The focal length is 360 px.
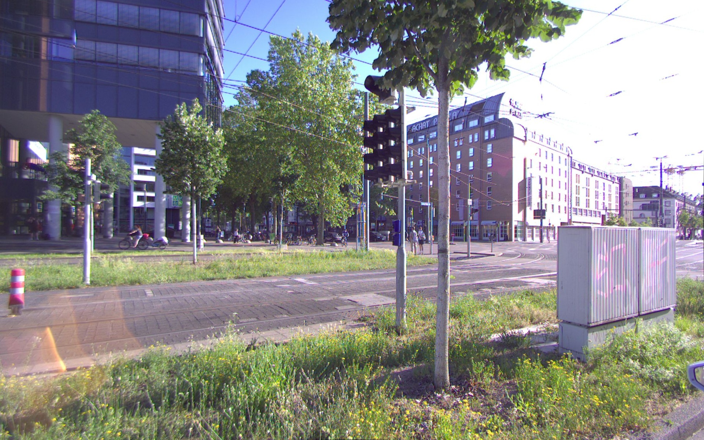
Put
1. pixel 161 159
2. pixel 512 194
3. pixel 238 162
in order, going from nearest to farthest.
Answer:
1. pixel 161 159
2. pixel 238 162
3. pixel 512 194

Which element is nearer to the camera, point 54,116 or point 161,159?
point 161,159

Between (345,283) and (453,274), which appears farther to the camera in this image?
(453,274)

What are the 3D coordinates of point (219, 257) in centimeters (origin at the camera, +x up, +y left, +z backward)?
(-153, 610, -1633)

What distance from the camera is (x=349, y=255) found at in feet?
63.0

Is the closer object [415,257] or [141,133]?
[415,257]

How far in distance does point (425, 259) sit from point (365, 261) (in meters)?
3.25

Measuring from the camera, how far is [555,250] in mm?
4284

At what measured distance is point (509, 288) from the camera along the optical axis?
1028 cm

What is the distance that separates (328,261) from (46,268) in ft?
33.1

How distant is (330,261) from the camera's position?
16708 mm

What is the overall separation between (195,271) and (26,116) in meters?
28.9

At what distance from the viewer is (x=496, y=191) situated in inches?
2794

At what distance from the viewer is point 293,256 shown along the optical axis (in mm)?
17972

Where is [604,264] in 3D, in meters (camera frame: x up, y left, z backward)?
(-0.47, -2.90, -4.20)

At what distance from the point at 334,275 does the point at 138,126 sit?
28.7 m

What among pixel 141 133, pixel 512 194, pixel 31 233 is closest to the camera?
pixel 31 233

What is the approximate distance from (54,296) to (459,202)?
7076 centimetres

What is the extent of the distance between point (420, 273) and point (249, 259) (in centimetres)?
790

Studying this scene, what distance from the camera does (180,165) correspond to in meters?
15.0

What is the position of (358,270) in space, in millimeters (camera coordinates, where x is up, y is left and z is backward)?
(-1760, -144, -13968)

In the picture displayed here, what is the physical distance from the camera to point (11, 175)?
35272 millimetres

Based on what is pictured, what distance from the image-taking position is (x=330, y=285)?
10291 millimetres
